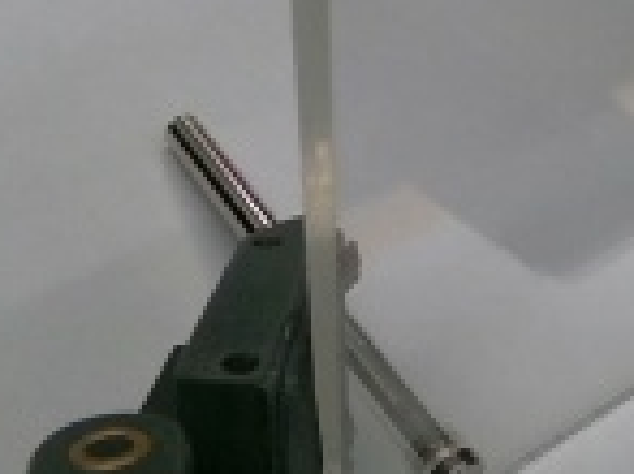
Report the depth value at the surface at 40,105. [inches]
5.8
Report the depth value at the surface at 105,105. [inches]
5.8
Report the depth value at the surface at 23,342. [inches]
5.0
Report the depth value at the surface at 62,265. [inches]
5.3
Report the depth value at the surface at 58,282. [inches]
5.2
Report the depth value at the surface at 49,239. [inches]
5.3
